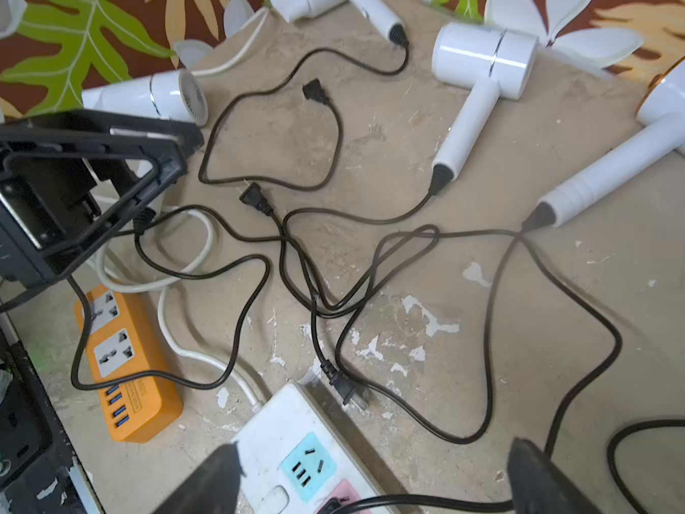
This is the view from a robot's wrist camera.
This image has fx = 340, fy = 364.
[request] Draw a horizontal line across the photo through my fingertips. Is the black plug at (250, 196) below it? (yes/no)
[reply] No.
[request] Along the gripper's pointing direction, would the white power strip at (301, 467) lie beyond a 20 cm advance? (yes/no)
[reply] No.
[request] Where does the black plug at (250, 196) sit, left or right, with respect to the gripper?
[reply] Left, that's it.
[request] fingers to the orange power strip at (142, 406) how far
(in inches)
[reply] About 11.7 in.
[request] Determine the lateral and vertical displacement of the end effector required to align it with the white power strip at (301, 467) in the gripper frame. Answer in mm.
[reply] The gripper should go 57 mm to the left and 162 mm down.
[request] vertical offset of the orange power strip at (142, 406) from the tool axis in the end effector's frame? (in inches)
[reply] It's 5.9 in down.
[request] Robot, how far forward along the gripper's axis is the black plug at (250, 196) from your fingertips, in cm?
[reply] 34.0 cm.
